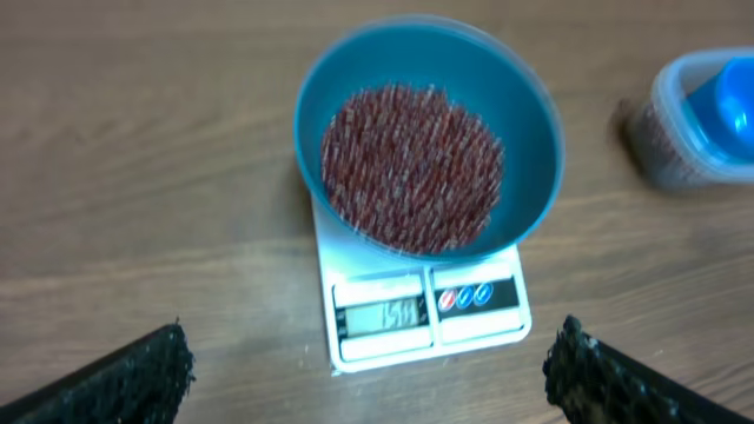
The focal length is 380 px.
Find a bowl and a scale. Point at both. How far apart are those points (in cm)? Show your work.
Bowl: at (415, 51), depth ~ 27.6 cm
Scale: at (415, 310), depth ~ 28.1 cm
Gap in the image plane ~ 18.8 cm
Depth gap = 28.1 - 27.6 = 0.5 cm
Distance = sqrt(gap in the image plane**2 + depth gap**2) = sqrt(18.8**2 + 0.5**2) = 18.8 cm
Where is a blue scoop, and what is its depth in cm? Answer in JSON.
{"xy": [721, 100], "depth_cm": 32.0}
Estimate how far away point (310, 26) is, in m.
0.376
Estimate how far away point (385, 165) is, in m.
0.278
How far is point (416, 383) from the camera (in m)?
0.280
